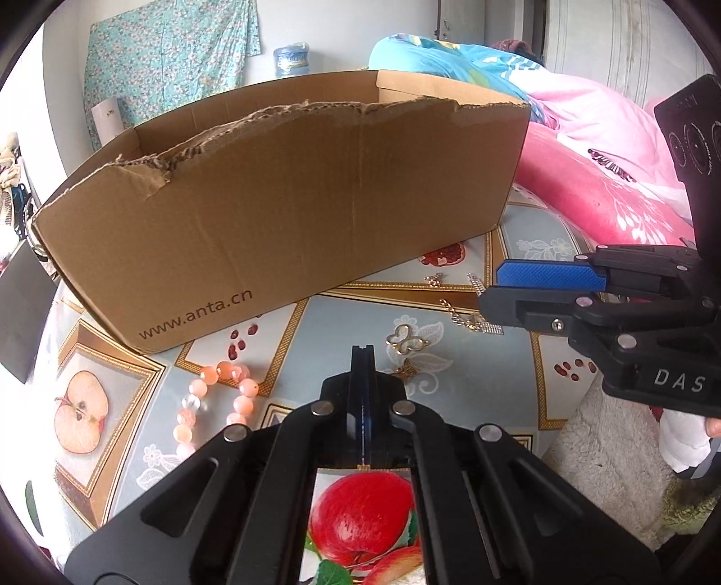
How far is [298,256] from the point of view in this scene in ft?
0.466

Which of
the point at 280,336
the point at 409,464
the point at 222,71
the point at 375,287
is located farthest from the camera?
the point at 222,71

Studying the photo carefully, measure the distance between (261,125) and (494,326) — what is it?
0.159m

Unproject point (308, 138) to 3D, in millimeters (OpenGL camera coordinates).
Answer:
(-22, 60, -99)

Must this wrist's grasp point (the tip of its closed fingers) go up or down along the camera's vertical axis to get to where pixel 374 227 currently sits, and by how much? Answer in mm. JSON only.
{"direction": "up", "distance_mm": 68}

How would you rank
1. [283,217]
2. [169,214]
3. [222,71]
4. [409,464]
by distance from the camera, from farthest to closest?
[222,71]
[283,217]
[169,214]
[409,464]

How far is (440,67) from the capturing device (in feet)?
1.296

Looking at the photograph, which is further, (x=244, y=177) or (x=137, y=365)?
(x=137, y=365)

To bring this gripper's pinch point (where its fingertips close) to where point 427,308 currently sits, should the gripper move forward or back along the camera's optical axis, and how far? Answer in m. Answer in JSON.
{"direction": "forward", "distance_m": 0.033}

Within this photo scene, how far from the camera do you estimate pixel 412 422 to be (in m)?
0.071

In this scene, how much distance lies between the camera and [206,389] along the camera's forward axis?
0.402 feet

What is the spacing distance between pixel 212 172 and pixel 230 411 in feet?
0.368

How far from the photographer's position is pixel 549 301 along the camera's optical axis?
0.091 m

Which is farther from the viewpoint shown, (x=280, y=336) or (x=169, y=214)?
(x=280, y=336)

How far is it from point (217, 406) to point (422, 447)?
0.110 meters

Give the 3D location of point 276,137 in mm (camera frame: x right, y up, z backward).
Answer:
(-34, 58, -92)

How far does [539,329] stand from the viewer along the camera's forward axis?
93 mm

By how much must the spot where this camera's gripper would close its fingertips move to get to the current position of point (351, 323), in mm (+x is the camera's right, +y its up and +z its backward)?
(-6, 14, -26)

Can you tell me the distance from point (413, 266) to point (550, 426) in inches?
5.32

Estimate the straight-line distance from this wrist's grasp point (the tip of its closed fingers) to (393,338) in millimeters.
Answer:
26

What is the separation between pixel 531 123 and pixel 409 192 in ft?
1.785

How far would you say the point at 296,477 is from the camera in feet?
0.171

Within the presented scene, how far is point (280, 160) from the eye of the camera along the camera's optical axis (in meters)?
0.101

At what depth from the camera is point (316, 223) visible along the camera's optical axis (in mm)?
133

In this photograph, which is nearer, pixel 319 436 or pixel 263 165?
pixel 319 436

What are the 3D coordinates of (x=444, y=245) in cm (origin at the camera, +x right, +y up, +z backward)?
(6.1, 3.1, -19.8)

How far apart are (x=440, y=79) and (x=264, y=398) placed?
286mm
